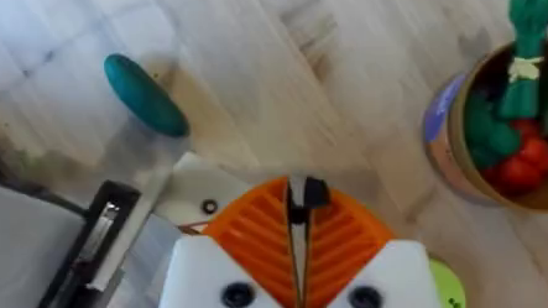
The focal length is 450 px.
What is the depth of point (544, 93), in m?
0.389
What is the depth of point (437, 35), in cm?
46.2
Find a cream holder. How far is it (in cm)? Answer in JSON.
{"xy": [194, 201], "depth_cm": 25.3}
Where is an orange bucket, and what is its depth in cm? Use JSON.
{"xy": [535, 125], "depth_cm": 40.5}
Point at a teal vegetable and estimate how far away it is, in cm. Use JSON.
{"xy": [145, 90], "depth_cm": 40.0}
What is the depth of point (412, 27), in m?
0.459
